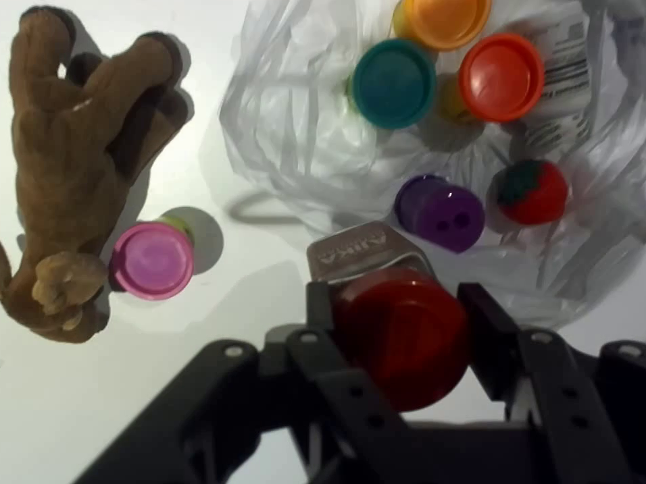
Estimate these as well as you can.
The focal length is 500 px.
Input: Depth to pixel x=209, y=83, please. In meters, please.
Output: 0.338 meters.
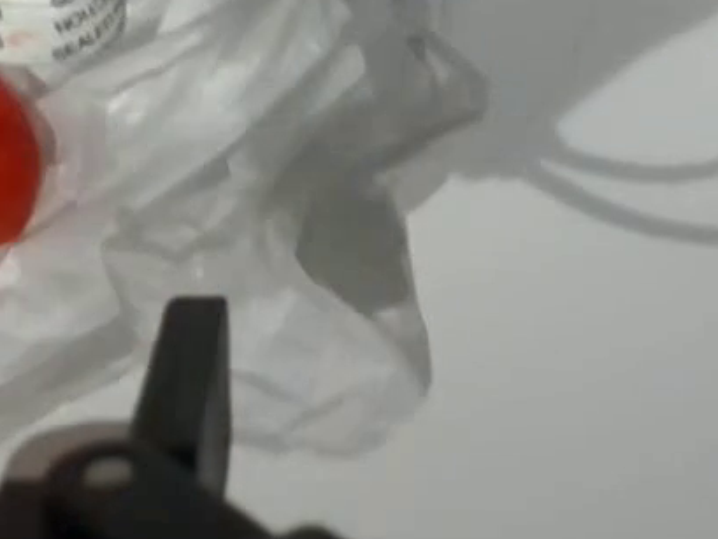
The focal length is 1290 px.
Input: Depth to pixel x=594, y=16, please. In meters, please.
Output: 0.355 meters.
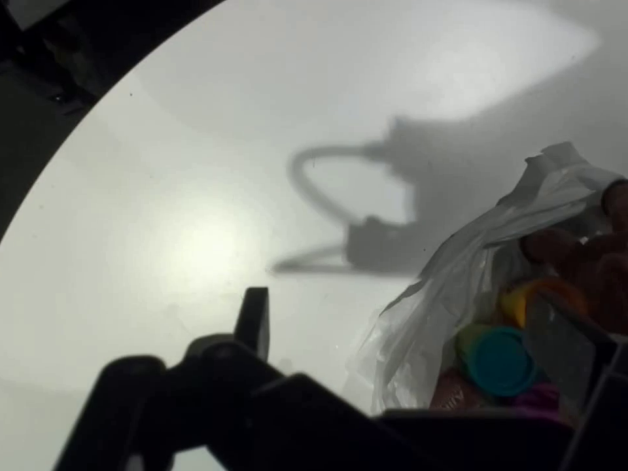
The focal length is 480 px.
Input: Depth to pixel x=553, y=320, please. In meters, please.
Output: 0.142 meters.
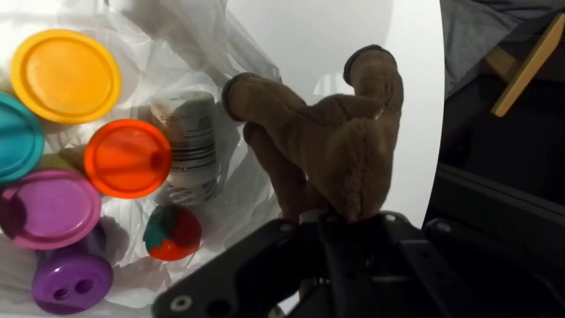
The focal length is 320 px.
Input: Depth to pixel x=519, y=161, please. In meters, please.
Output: 1.430 meters.
